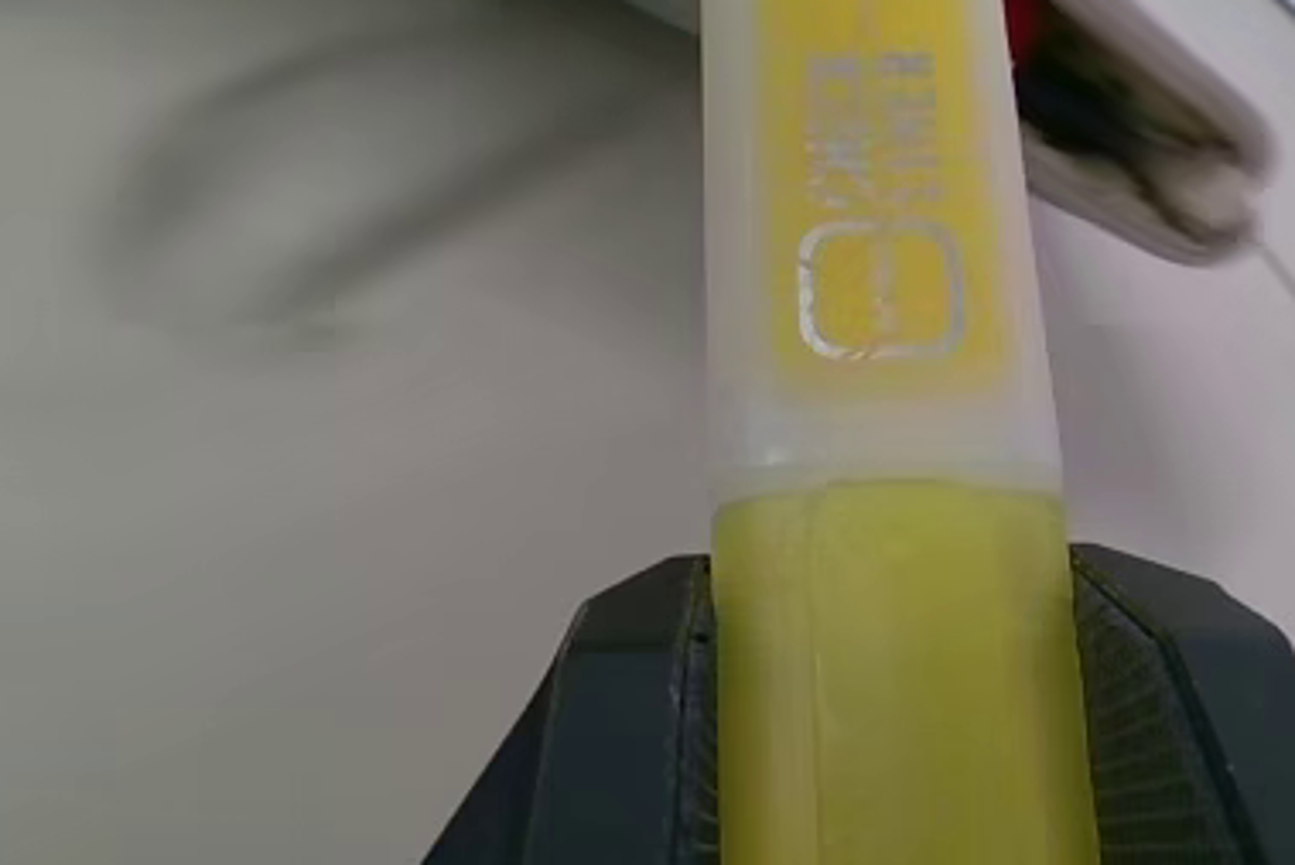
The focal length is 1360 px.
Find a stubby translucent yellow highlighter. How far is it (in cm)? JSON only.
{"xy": [903, 781], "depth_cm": 8.3}
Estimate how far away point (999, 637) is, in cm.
8.7
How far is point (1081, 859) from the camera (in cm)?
8.2
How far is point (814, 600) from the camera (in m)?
0.088
